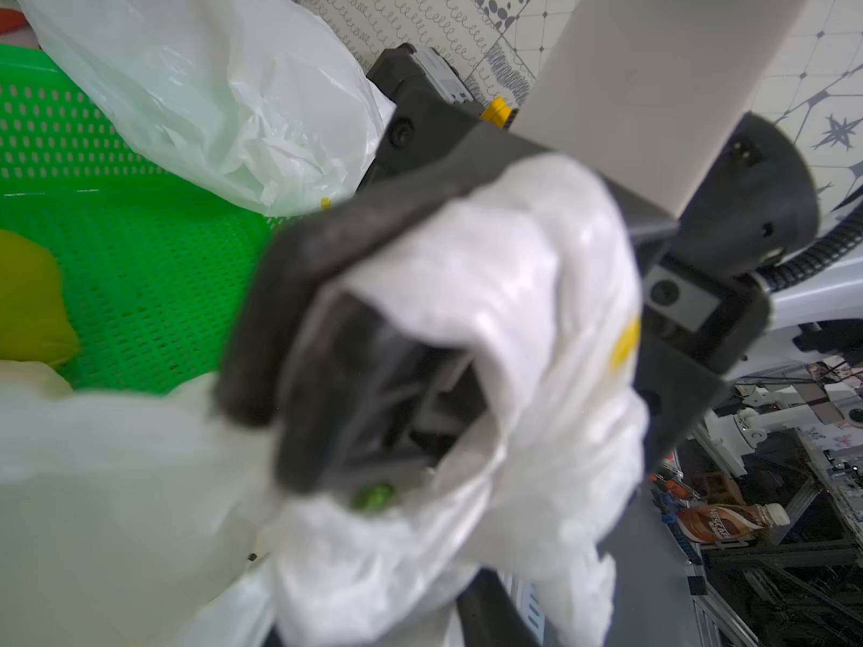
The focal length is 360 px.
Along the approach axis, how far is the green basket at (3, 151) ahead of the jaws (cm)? 21.9
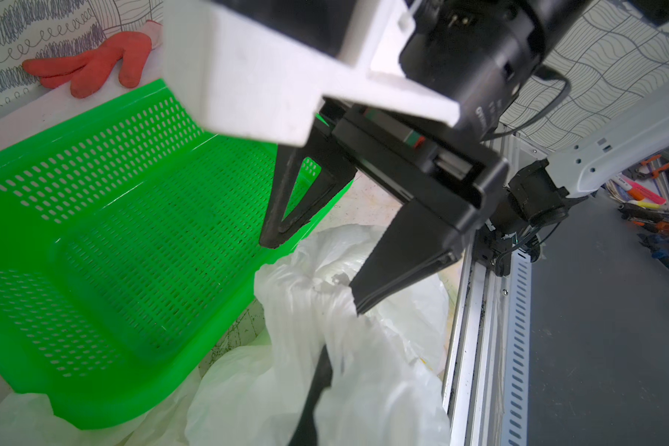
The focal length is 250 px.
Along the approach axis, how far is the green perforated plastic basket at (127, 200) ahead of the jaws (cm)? 24.8
